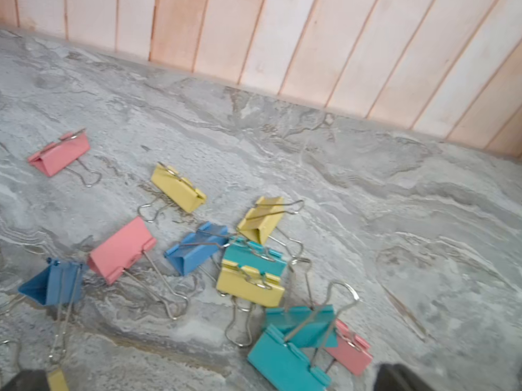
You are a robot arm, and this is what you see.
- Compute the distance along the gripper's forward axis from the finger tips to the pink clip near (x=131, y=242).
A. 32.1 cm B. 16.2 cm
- B
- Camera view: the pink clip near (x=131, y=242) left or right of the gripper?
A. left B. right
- A
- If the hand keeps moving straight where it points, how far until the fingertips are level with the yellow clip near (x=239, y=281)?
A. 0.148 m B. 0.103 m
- A
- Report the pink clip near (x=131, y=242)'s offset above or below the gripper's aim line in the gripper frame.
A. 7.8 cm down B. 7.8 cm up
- A
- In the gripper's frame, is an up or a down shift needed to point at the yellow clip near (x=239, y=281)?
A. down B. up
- A
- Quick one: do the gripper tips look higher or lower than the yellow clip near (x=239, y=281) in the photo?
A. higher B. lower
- B
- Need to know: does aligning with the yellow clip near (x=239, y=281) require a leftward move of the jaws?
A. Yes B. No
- B
